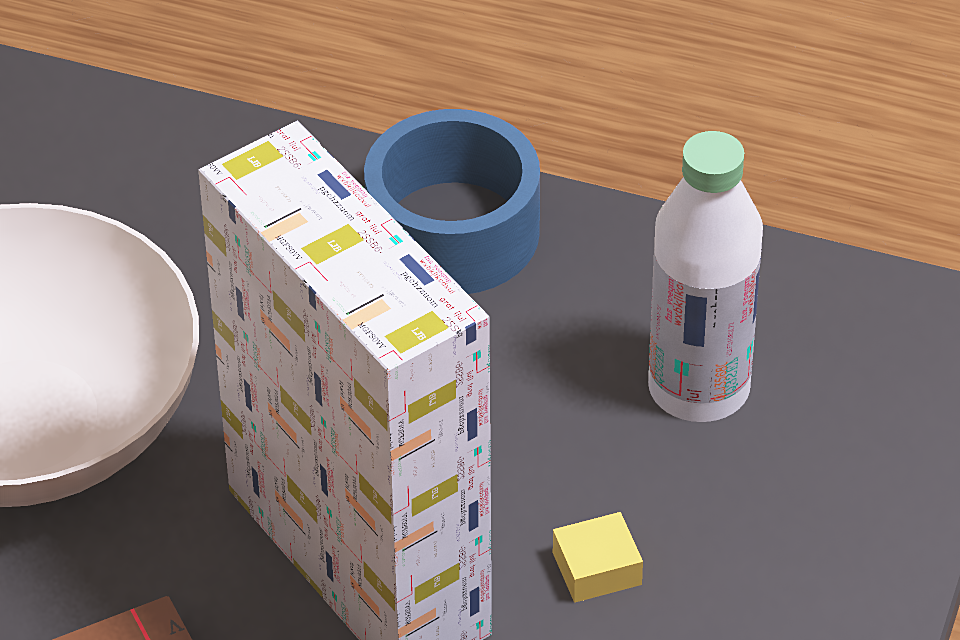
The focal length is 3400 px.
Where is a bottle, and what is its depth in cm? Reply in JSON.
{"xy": [705, 285], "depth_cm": 169.7}
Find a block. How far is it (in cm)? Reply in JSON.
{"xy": [597, 557], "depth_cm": 169.1}
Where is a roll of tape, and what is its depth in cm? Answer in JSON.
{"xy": [468, 161], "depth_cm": 188.0}
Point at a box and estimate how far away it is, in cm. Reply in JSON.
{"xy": [350, 392], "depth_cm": 153.7}
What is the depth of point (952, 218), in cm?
275.5
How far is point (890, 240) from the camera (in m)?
2.739
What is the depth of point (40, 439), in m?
1.765
